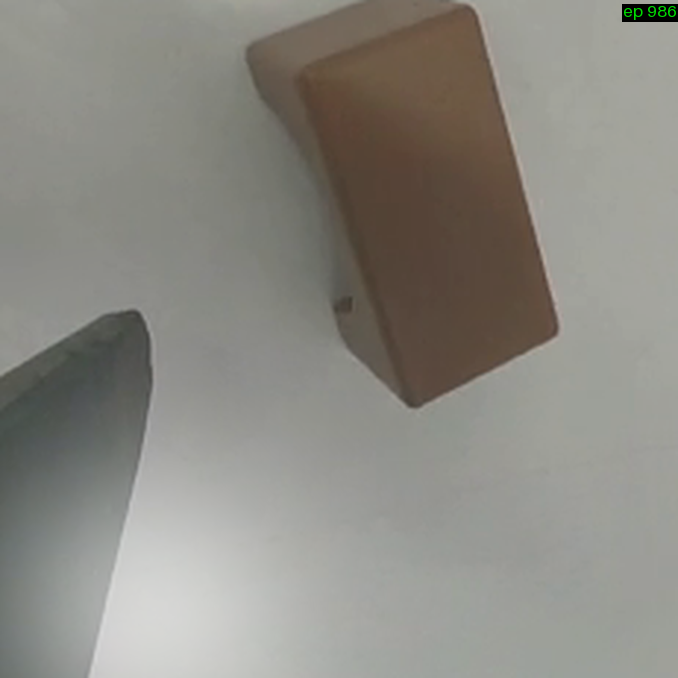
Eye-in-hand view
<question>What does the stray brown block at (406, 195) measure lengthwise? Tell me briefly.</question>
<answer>It measures roughly 6.2cm.</answer>
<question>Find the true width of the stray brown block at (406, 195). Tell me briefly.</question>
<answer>I'd put it at 3.0cm.</answer>
